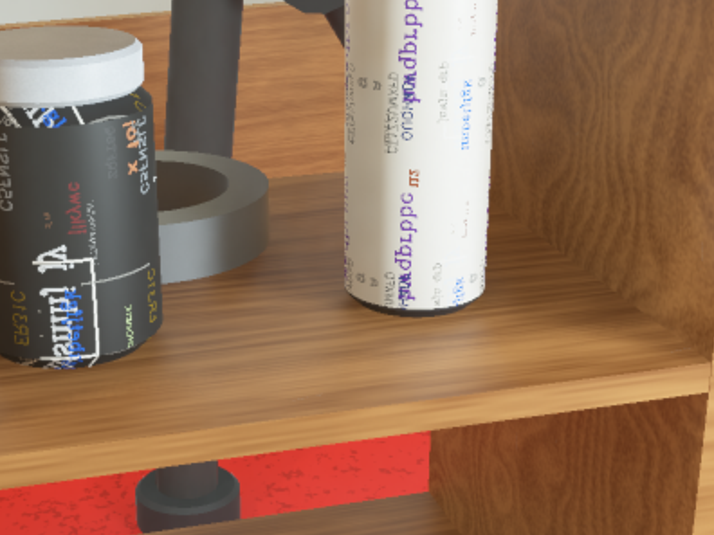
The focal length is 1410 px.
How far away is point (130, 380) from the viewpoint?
0.465 metres

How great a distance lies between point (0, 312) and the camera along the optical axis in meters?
0.465

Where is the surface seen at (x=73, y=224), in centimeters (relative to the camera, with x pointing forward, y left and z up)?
(45.1, 9.1, 1.4)

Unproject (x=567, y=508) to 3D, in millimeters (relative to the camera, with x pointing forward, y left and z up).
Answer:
(605, -90, -103)

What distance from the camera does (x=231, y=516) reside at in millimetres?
1097

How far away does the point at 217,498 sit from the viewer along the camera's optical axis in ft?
3.576

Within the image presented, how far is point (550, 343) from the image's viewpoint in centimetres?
49.8

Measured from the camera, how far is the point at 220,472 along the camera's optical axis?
112.8 cm

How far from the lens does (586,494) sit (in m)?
0.586

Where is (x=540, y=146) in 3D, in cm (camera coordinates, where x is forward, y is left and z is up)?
(59.7, -7.6, 5.0)

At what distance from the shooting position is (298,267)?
568 millimetres

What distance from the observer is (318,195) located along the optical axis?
25.95 inches
